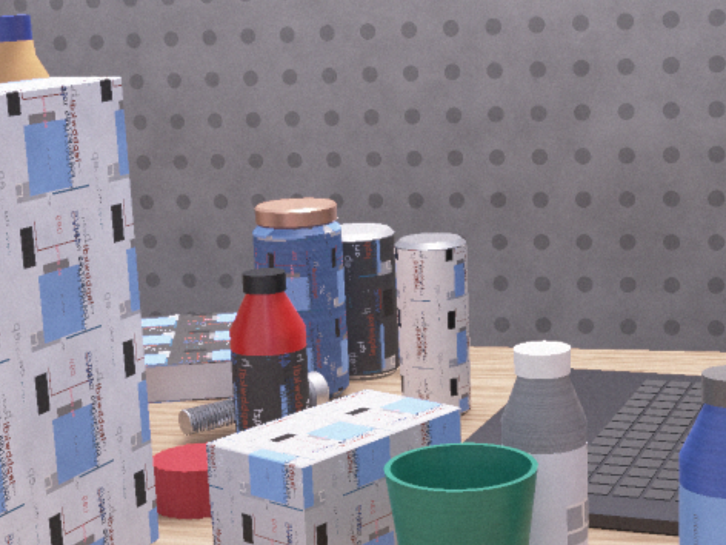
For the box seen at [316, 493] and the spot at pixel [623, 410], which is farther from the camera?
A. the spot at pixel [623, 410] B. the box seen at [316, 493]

A.

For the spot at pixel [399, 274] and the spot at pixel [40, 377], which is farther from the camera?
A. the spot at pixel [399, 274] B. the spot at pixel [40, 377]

A.

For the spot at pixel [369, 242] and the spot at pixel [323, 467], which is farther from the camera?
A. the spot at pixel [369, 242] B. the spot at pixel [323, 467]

A.

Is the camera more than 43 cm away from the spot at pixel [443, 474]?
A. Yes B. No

A.

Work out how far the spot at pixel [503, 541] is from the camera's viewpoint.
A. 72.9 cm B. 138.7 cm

A.

